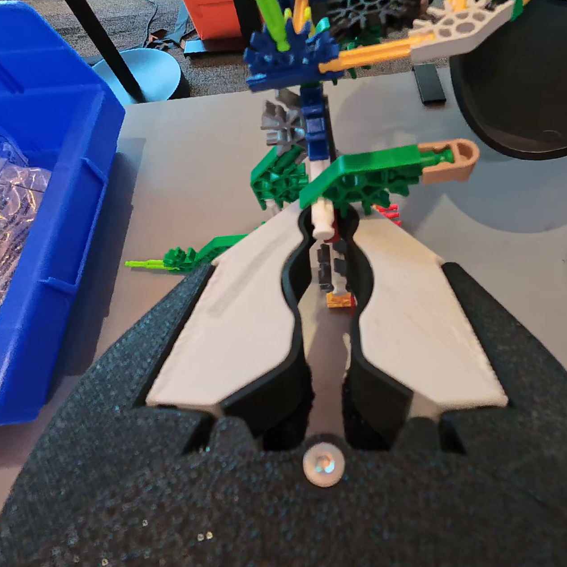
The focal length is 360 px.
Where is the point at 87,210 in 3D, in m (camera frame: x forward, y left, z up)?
(0.230, 0.114, 0.047)

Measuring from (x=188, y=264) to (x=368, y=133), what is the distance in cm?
16.3

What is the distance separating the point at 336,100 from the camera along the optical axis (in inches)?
10.81

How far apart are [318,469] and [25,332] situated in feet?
0.601

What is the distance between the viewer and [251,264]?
9.7 centimetres

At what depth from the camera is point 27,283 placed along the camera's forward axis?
7.77 inches

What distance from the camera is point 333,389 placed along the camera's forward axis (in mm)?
204

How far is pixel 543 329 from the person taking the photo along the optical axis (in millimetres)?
192

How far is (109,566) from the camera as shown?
5.1 centimetres

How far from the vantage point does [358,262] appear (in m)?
0.099

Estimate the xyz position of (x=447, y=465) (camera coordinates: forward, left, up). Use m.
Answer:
(0.052, -0.024, -0.025)

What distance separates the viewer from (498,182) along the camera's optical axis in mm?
226

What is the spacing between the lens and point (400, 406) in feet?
0.224

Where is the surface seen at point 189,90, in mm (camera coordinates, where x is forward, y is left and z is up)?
(1327, 342, 736)

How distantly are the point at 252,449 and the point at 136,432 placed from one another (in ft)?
0.064
